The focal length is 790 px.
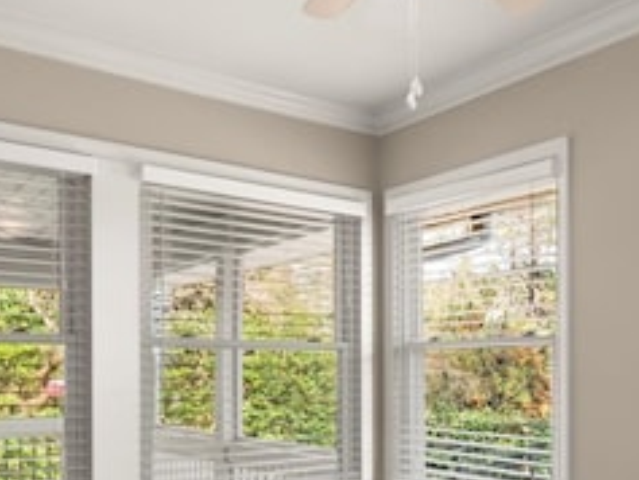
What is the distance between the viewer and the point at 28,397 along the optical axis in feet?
10.5

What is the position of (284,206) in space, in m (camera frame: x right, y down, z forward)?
(-0.14, -0.14, 3.86)

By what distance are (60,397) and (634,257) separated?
2.26 metres

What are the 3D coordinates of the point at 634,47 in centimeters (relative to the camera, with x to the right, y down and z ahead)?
(113, -68, 281)

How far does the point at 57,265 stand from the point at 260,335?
904mm

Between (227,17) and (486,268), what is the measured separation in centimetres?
141

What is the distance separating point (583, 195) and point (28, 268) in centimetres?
213

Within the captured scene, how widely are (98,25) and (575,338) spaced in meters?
2.13

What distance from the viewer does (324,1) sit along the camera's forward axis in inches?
89.0

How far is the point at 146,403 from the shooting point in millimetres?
3412

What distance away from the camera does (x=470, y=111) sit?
356cm

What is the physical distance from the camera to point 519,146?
10.7ft

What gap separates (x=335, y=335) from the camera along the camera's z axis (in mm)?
3959

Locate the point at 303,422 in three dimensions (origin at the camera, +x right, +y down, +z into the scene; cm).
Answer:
(-7, 89, 381)

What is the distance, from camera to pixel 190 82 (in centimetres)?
368

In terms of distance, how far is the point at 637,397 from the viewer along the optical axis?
8.55 ft

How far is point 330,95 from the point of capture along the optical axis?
391 centimetres

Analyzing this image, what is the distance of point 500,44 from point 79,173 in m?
1.73

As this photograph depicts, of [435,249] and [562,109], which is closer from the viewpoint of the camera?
[562,109]
